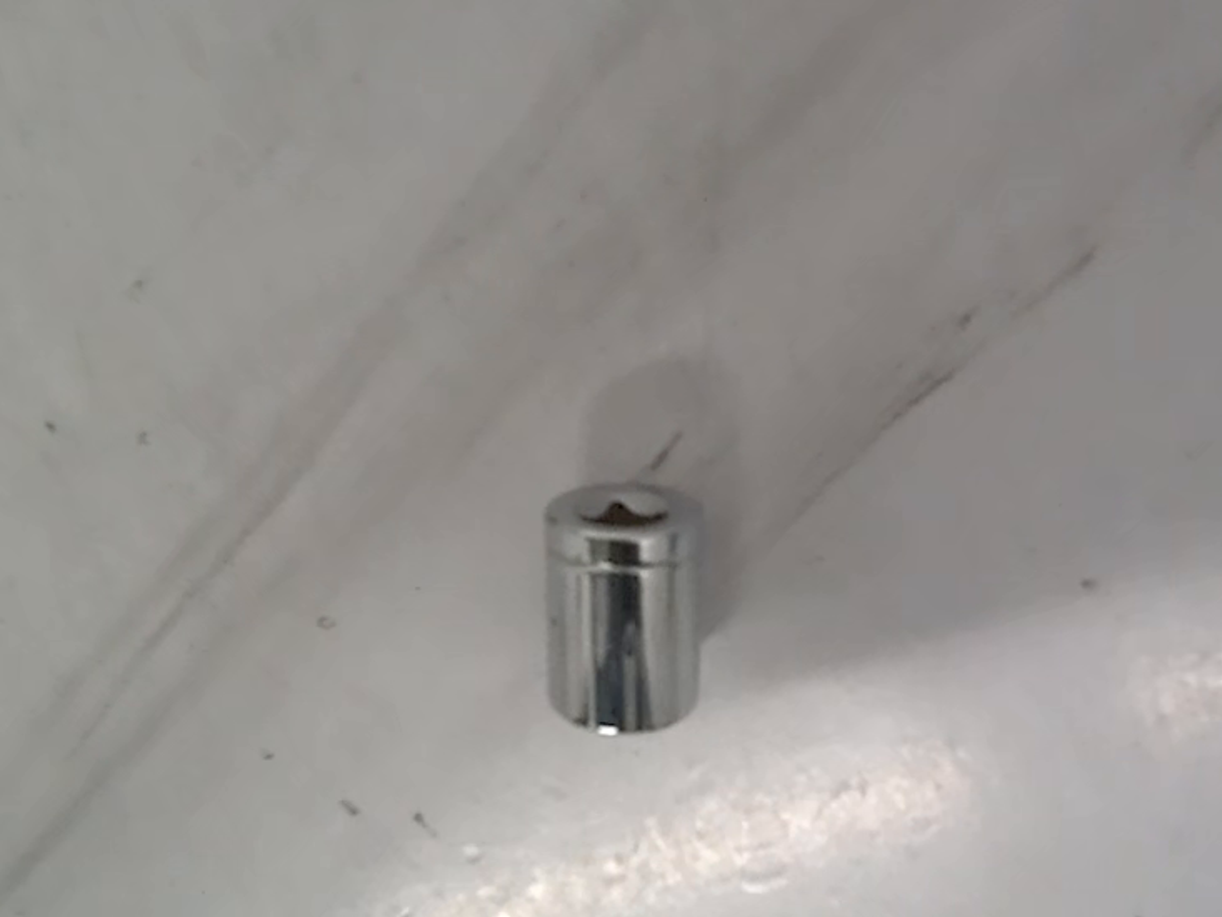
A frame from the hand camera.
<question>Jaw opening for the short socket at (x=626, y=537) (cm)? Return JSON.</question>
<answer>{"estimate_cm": 1.6}</answer>
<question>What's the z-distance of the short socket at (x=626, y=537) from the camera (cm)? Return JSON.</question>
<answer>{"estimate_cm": 11.1}</answer>
